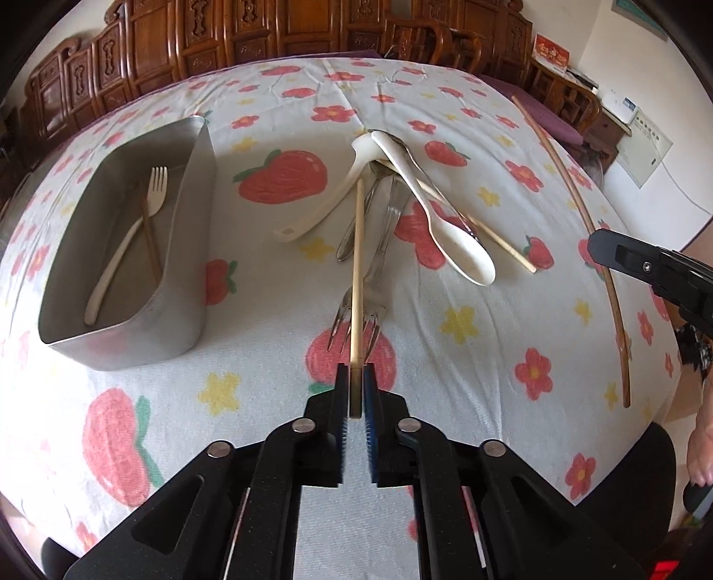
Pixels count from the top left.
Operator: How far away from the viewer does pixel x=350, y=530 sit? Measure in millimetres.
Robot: 107 millimeters
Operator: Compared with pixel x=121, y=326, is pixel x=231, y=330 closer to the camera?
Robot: nope
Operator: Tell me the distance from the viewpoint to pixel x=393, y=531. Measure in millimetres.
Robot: 108 millimeters
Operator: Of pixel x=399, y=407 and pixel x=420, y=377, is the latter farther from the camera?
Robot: yep
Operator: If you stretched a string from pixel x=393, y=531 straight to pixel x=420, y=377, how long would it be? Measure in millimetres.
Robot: 91 millimeters
